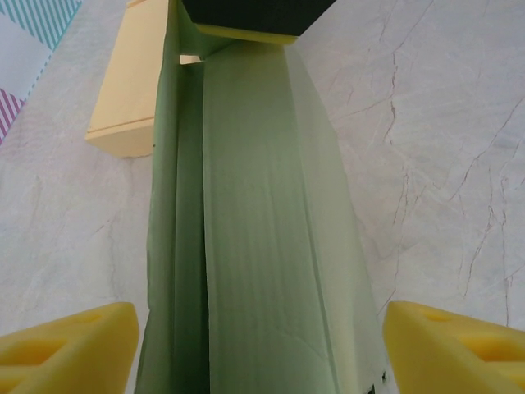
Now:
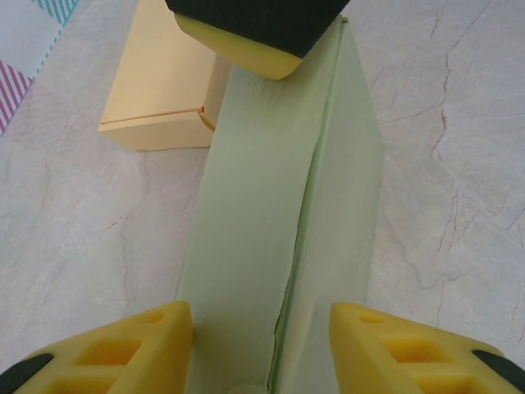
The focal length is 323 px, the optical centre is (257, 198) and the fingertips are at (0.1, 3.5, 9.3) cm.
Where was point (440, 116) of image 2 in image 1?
[390, 107]
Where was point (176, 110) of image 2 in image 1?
[154, 115]
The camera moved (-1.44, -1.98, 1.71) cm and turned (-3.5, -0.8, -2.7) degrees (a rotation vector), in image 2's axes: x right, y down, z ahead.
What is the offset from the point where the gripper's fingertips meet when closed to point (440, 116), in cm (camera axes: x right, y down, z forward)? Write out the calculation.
In image 1: (390, 107)
Lens distortion: small
Corrected for the turn = (390, 107) rotated by (3.5, 0.8, 2.7) degrees = (403, 91)
Shift in x = 403 - 440 = -37 px
Pixels from centre = 403 - 257 = 146 px
Depth = (focal length * move right - pixels from centre * move ahead) / shift = (323 * (-1.44) - 146 * 1.71) / (-37) = (-465.12 - 249.66) / (-37) = -714.78 / (-37) = 19.3 cm
Right of the camera ≈ 11.1 cm
Down from the camera ≈ -4.9 cm
Offset = (right, down, depth) - fingertips = (11.1, -4.9, 19.3) - (0.1, 3.5, 9.3) = (11.0, -8.4, 10.0) cm
If I closed now, would that point be between the fingertips? no
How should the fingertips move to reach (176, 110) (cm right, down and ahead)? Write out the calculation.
In image 1: (154, 115)
Lens distortion: small
Corrected for the turn = (154, 115) rotated by (3.5, 0.8, 2.7) degrees = (162, 89)
Shift in y = 89 - 110 = -21 px
Pixels from centre = 89 - 198 = -109 px
Depth = (focal length * move down - pixels from centre * move ahead) / shift = (323 * (-1.98) - (-109) * 1.71) / (-21) = (-639.54 - (-186.39)) / (-21) = -453.15 / (-21) = 21.6 cm
Right of the camera = (x - centre x) * depth / focal length = (176 - 257) * 21.6 / 323 = -5.4 cm
Down from the camera = (y - centre y) * depth / focal length = (110 - 198) * 21.6 / 323 = -5.9 cm
Offset = (right, down, depth) - fingertips = (-5.4, -5.9, 21.6) - (0.1, 3.5, 9.3) = (-5.5, -9.4, 12.3) cm
If I closed now, would that point be between the fingertips? no
